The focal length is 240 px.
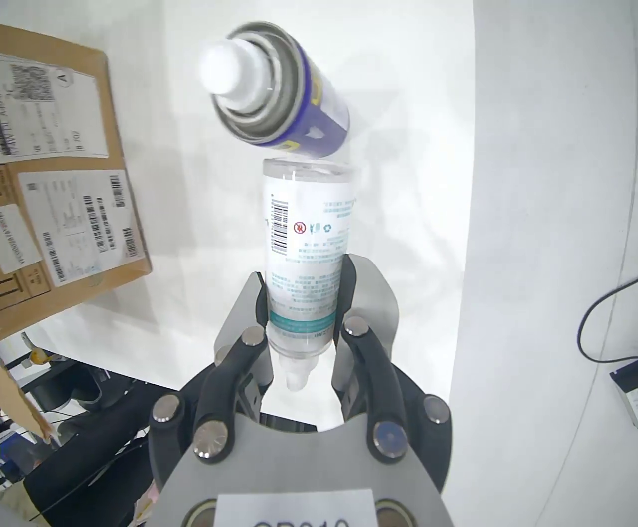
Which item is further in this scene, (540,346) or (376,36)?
(540,346)

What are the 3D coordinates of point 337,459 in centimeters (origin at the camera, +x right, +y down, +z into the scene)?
(0.7, 5.1, 6.1)

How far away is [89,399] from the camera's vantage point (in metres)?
1.191

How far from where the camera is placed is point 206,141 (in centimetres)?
21.3

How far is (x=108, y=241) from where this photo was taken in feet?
0.796

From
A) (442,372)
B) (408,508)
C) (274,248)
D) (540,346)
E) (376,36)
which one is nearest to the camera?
(408,508)

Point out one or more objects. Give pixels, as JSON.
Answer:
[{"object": "clear bottle", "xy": [306, 225]}]

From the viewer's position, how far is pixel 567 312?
0.631 m

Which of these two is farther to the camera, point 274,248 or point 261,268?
point 261,268

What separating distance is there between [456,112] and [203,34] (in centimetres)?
20.2

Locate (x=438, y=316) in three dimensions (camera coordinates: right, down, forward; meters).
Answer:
(0.107, 0.045, 0.196)

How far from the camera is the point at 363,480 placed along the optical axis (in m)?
0.057

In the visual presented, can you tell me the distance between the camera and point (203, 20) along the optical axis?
0.174 metres

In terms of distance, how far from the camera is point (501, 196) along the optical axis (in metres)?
0.612

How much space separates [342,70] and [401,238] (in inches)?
5.05

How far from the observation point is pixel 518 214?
610 mm

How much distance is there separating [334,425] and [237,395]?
27.5cm

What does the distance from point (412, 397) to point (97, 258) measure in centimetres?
29.4
